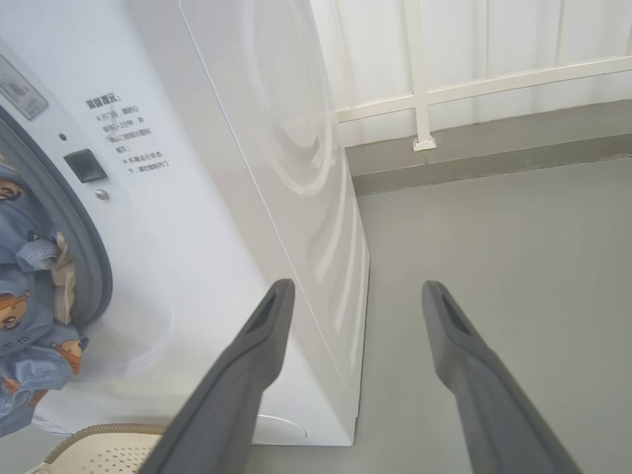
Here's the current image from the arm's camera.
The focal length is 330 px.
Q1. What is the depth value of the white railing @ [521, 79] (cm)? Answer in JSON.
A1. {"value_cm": 93.6}

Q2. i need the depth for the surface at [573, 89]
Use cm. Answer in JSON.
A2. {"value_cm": 100.3}

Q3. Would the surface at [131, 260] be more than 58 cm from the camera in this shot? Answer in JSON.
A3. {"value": false}

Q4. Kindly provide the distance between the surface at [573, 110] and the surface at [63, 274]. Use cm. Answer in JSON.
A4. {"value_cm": 136.8}

